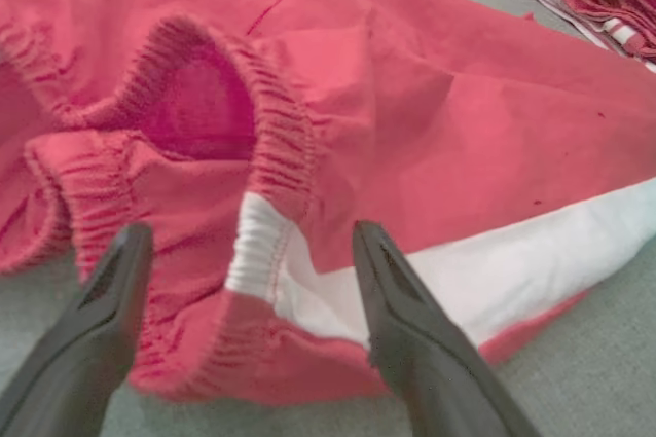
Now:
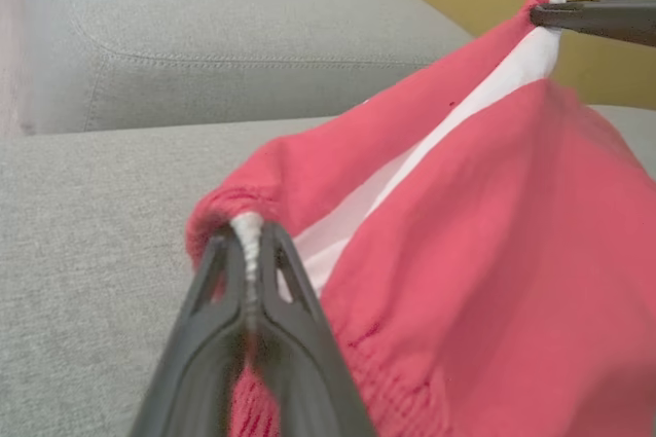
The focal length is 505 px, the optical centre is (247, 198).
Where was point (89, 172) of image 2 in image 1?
out of view
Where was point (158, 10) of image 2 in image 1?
out of view
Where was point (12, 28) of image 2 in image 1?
out of view
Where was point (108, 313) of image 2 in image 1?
out of view
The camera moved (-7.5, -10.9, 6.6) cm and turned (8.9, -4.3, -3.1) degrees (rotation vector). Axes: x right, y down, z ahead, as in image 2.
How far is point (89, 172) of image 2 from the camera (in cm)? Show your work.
Same point in image 1: out of view, so can't triangulate
Depth ≈ 25.6 cm
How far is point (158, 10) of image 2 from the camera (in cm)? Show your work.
Same point in image 1: out of view, so can't triangulate
Depth ≈ 50.7 cm
